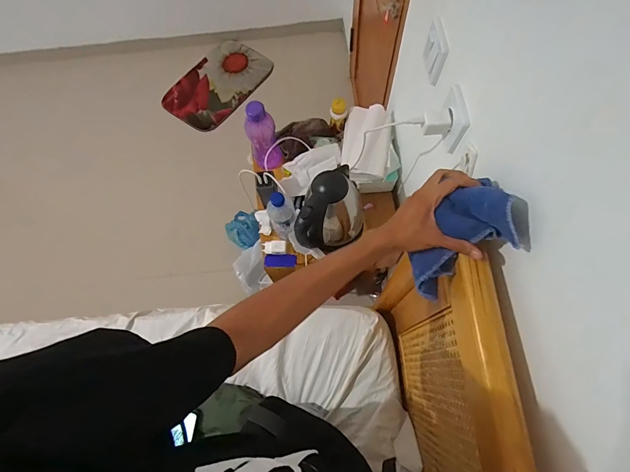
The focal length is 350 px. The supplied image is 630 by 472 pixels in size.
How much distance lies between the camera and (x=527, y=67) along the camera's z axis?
1.807 ft

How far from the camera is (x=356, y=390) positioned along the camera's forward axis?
0.880 m

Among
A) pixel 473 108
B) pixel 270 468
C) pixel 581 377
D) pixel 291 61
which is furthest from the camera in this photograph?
pixel 291 61

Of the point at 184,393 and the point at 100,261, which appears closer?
the point at 184,393

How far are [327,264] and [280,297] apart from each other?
7.0 centimetres

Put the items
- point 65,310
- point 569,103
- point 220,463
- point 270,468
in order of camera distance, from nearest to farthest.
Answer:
point 220,463, point 270,468, point 569,103, point 65,310

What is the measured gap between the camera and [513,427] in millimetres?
394

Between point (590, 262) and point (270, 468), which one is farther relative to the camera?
point (590, 262)

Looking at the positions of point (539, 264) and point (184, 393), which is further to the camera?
point (539, 264)

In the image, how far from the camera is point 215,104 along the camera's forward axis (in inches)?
75.20

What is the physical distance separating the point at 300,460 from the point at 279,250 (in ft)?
2.042

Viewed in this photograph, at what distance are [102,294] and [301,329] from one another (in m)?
0.485

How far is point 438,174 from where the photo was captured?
47.8 cm

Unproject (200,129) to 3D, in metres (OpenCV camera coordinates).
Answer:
(-0.619, -0.578, 1.898)

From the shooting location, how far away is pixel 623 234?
1.488ft

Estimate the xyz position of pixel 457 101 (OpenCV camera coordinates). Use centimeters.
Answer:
(22.5, -21.2, 55.6)

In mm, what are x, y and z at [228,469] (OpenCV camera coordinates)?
(-68, 185, 278)

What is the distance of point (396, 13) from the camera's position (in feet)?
2.921

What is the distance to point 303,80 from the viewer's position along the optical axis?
198.8cm

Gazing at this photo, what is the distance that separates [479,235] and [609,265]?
0.601ft

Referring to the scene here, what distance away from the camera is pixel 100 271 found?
31.03 inches

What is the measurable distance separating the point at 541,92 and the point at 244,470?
2.084 feet

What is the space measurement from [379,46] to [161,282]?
1627 mm
